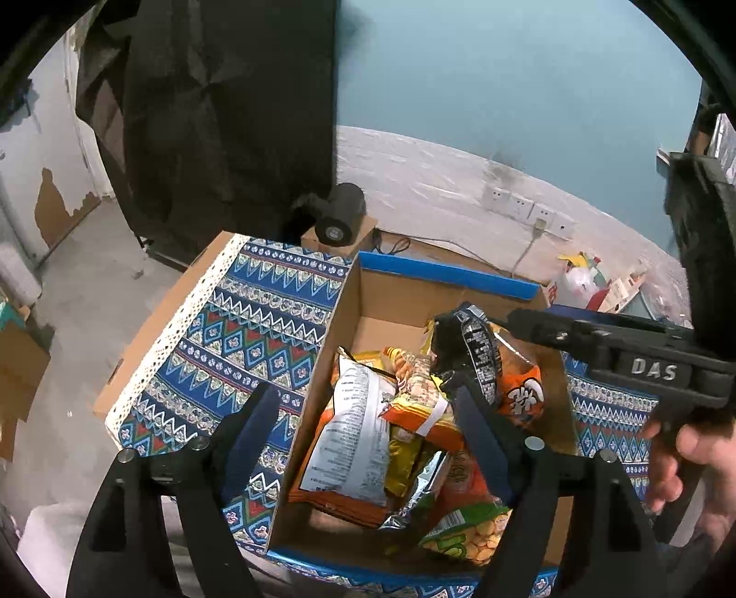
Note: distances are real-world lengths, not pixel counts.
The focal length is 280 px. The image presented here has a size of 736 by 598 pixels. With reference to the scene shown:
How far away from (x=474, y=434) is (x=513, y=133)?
0.84 m

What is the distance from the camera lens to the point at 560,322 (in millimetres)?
118

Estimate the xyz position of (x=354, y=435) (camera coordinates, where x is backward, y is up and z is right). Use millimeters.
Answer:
(-201, -95, -9)

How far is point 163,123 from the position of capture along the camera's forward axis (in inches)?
13.80

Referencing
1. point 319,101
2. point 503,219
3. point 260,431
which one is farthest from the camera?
point 503,219

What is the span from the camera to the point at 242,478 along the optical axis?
7.1 cm

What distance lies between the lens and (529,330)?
0.14 meters

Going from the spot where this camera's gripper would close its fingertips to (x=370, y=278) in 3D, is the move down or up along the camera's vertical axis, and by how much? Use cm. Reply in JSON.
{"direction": "up", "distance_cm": 7.4}

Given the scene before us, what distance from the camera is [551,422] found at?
0.21 m

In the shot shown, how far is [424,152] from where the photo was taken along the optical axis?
759 mm

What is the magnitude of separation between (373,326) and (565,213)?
0.79 meters

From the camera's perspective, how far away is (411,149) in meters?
0.77

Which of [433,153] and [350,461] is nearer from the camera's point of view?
[350,461]

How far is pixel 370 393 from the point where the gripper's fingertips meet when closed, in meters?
0.11

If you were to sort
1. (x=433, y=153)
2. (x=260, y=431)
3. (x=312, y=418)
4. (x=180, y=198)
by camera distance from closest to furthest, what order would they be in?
(x=260, y=431) → (x=312, y=418) → (x=180, y=198) → (x=433, y=153)

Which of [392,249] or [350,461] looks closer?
[350,461]

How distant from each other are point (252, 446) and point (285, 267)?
0.38m

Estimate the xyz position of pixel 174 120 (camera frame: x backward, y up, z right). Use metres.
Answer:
(-0.349, 0.361, -0.363)

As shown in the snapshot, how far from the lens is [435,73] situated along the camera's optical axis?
1.820 ft

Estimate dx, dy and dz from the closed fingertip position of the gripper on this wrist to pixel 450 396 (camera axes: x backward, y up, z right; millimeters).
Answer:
(-79, -33, 67)

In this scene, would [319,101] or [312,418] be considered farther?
[319,101]

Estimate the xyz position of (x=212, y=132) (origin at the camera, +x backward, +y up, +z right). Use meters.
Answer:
(-0.385, 0.326, -0.280)

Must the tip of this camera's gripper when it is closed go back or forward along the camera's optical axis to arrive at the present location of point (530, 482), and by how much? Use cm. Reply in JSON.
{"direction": "back", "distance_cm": 7.5}

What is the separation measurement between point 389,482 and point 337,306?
0.17 metres

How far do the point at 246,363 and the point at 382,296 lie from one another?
19.9 centimetres

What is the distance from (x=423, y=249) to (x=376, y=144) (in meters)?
0.43

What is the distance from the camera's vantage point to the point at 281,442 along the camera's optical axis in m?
0.28
